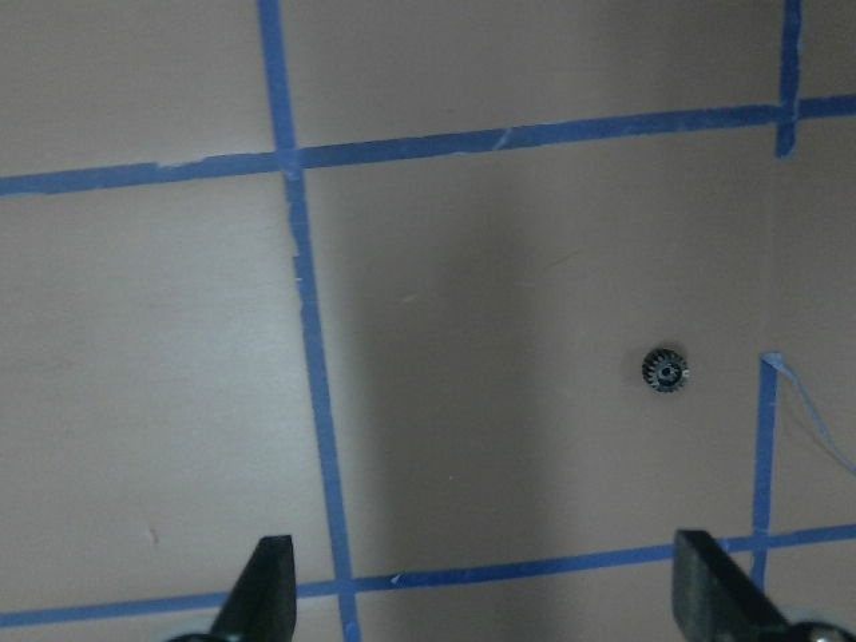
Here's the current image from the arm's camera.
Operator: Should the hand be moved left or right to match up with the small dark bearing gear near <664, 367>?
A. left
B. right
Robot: B
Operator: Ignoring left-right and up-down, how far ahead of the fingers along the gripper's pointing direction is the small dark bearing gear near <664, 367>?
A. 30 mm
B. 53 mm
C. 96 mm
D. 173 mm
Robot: D
